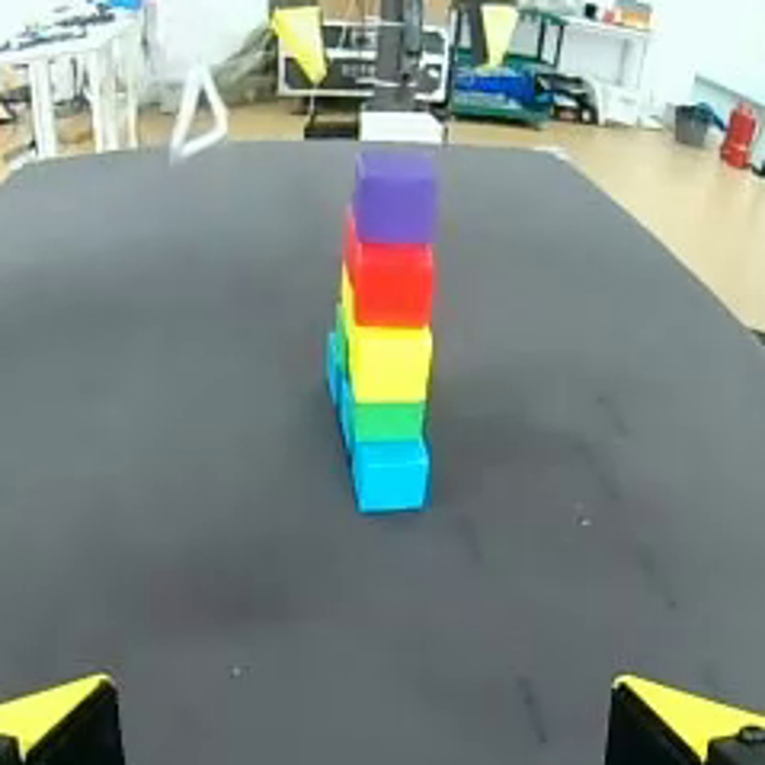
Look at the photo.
Query: Is the width of the purple cube located at 392,184 above 20 mm?
A. Yes B. No
Result: A.
